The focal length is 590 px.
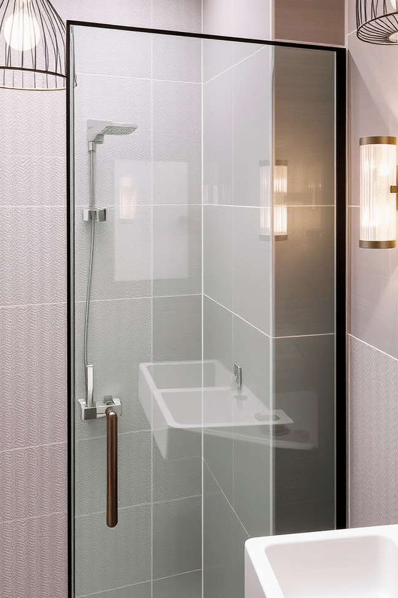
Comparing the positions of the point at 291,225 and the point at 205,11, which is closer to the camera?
the point at 291,225

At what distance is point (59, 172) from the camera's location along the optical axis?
2244 millimetres

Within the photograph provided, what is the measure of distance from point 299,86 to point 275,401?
3.02 ft

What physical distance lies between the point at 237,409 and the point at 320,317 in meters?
0.37

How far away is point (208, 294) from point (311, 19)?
89 centimetres

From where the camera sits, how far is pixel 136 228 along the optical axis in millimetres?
1540

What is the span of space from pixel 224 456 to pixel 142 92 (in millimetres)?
1018

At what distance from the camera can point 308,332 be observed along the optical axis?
5.83ft

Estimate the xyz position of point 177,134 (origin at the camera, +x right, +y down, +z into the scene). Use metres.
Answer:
(-0.06, -0.43, 1.54)

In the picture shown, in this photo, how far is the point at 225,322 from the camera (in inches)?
65.1

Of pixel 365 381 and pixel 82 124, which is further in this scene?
pixel 365 381

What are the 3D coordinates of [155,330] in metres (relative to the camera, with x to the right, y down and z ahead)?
(-0.11, 0.08, 1.59)

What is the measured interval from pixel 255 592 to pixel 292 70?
4.36ft

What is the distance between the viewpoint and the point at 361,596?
1.44 metres

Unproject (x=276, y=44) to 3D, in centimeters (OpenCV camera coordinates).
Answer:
(22, -72, 161)

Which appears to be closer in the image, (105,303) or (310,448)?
(105,303)

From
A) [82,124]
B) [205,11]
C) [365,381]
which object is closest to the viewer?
[82,124]

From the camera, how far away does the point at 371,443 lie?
5.68 feet

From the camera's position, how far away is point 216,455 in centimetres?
170

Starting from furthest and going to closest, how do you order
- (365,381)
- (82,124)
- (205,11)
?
(205,11), (365,381), (82,124)

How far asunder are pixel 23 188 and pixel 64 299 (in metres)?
0.44

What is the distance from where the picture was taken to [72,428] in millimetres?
1586

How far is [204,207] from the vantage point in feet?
5.20
